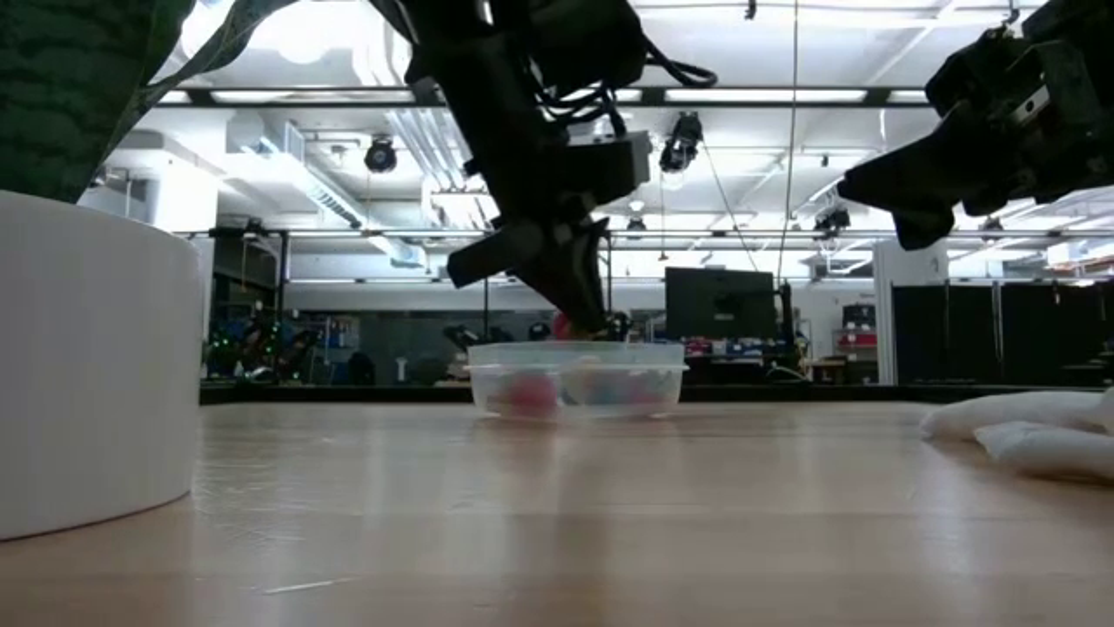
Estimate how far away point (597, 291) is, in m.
0.41
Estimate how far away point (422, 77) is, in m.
0.36
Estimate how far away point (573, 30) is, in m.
0.36
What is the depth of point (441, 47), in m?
0.36
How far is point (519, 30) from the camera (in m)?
0.36
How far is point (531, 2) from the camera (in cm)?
37.9
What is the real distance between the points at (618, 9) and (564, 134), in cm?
8.3
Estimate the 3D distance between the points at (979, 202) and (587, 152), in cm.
28.4
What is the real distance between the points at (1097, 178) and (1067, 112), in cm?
11.4
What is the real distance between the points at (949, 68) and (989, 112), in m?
0.05
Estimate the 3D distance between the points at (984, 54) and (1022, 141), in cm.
6.5
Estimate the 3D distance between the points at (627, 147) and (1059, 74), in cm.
22.9
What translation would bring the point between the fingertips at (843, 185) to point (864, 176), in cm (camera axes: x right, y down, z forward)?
0.7, -0.3, -1.4
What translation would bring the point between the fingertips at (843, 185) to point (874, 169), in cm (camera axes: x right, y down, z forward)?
1.3, -0.7, -1.5
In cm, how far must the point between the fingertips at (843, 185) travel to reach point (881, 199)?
3.0
